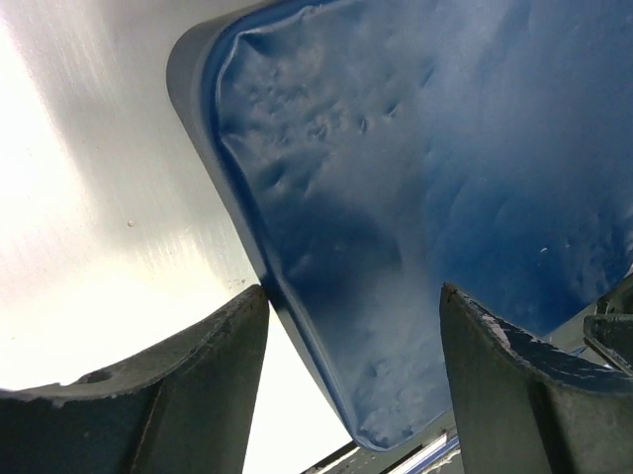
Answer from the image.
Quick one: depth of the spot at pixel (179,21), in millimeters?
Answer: Somewhere near 151 millimeters.
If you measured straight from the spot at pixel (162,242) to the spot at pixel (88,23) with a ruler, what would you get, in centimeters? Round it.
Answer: About 8 centimeters, straight-line.
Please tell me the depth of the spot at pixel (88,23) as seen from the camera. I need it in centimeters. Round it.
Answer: Looks like 14 centimeters.
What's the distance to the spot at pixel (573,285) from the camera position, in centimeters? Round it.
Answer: About 19 centimeters.
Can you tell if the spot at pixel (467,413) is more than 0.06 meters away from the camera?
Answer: yep
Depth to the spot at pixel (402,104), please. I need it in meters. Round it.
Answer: Around 0.12 meters.
